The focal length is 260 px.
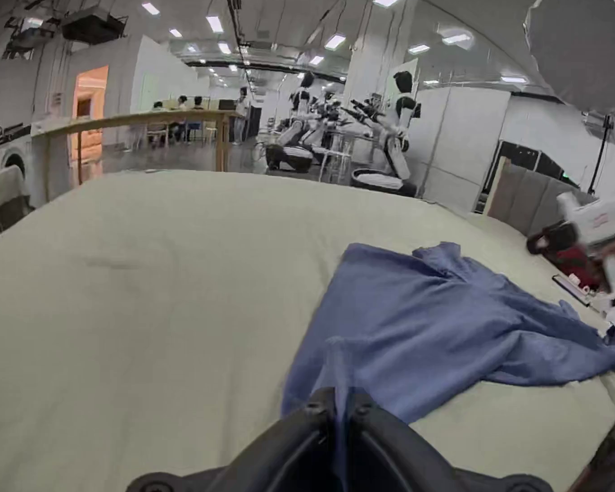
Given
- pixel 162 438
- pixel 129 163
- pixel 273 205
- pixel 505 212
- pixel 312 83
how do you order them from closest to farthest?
pixel 162 438 → pixel 273 205 → pixel 505 212 → pixel 312 83 → pixel 129 163

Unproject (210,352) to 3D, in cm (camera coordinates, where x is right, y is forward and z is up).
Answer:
(-9.3, 21.7, -9.6)

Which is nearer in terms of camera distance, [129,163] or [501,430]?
[501,430]

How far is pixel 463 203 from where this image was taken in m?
2.736

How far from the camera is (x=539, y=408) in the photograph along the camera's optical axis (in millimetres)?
163

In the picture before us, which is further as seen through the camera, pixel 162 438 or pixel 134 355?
pixel 134 355

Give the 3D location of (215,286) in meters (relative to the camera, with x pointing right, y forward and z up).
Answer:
(-0.117, 0.309, -0.049)

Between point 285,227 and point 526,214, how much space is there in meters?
1.224

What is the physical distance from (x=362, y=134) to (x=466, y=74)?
6756 mm

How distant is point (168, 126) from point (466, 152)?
610.8cm

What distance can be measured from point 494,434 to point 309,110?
13.021 feet

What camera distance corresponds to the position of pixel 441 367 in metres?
0.210

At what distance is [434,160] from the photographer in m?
3.200

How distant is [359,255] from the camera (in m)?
0.407

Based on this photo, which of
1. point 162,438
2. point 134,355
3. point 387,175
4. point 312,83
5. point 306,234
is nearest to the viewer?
point 162,438

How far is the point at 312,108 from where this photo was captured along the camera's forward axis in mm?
3536

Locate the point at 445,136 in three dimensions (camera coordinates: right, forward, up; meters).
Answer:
(1.809, 2.979, 1.562)

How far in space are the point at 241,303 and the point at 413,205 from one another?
3.038 feet

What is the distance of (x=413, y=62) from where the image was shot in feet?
9.617

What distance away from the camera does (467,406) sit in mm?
178

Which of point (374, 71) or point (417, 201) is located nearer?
point (417, 201)

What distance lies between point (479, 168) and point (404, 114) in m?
1.125

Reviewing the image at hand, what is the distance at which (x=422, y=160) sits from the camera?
3446 millimetres
